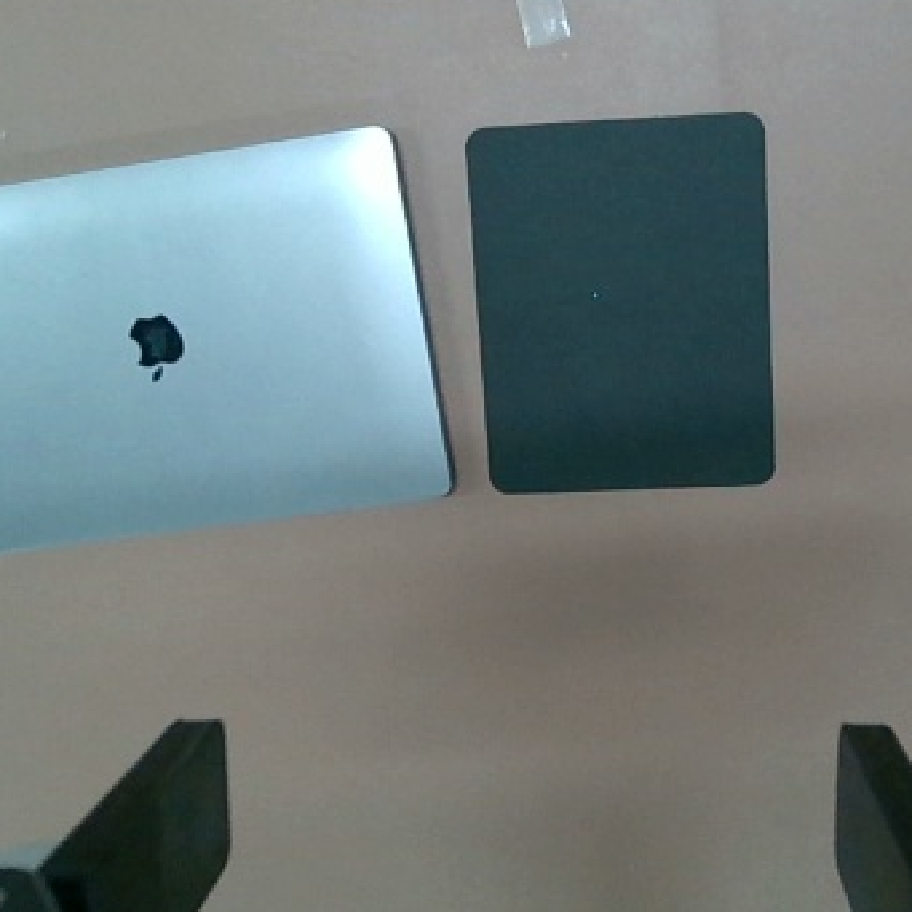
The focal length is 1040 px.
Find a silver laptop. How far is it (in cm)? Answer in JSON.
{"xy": [159, 346], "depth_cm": 59.2}
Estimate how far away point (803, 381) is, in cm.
58.2
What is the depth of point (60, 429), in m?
0.61
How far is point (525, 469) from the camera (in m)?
0.60
